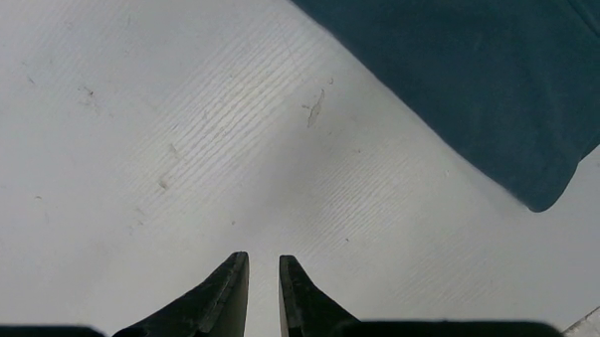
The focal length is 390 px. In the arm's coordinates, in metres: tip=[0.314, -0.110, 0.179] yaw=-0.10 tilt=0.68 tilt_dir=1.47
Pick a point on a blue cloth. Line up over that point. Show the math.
Blue cloth: pixel (491, 54)
Where the gripper would land: (271, 196)
Gap right in the picture ≈ 0.157 m
Gap up in the picture ≈ 0.105 m
Picture right, in the arm's axes = (cos(yaw), sin(yaw)) = (cos(-0.10), sin(-0.10)) = (0.995, -0.100)
Picture up, in the arm's axes = (-sin(yaw), cos(yaw)) = (0.100, 0.995)
Move = gap right * picture right + gap up * picture up = 0.157 * (0.995, -0.100) + 0.105 * (0.100, 0.995) = (0.167, 0.089) m
Goal = tip + move = (0.314, -0.110) + (0.167, 0.089) = (0.481, -0.021) m
Length of the move = sqrt(0.167^2 + 0.089^2) = 0.189 m
Already lined up (within 0.02 m)? 0.189 >= 0.02, so no
